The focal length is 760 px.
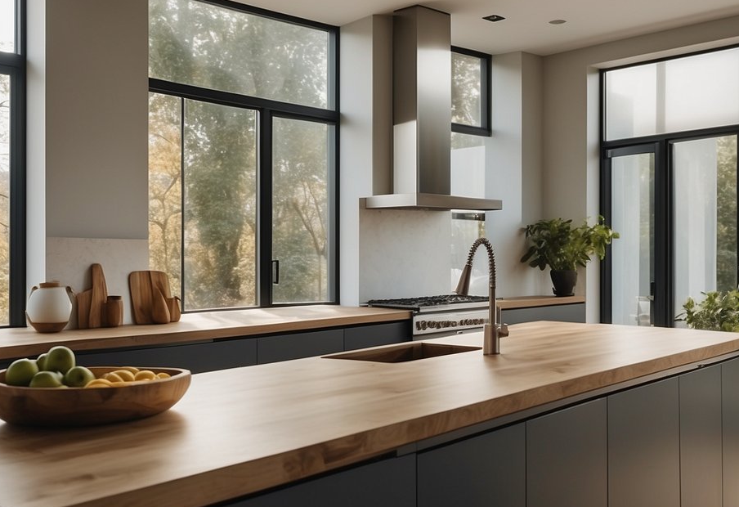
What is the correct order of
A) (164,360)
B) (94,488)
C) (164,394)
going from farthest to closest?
1. (164,360)
2. (164,394)
3. (94,488)

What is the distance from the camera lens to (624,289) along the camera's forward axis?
6.37 meters

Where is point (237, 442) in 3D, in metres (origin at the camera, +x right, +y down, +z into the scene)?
(-0.24, 0.35, 1.40)

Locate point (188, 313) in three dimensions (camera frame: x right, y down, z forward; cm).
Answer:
(-110, 37, 462)

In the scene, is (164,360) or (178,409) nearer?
(178,409)

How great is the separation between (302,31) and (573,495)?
13.3 ft

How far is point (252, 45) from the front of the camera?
200 inches

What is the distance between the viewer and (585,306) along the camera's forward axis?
628 centimetres

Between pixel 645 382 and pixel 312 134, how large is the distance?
340cm

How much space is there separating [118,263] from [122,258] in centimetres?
4

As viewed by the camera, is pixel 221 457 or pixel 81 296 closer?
pixel 221 457

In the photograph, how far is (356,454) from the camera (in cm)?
147

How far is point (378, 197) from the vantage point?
5270 mm

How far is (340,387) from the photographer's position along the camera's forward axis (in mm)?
2003

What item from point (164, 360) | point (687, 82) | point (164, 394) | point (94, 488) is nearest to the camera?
point (94, 488)

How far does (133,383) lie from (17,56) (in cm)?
307

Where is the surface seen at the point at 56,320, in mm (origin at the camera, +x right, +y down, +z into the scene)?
(-1459, 315, 3510)

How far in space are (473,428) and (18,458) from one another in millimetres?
1035

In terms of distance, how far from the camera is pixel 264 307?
5088 millimetres

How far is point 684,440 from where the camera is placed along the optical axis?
281 cm

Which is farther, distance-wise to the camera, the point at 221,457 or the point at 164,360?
the point at 164,360

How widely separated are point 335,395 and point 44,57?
2855mm

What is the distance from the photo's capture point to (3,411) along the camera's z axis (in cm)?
149
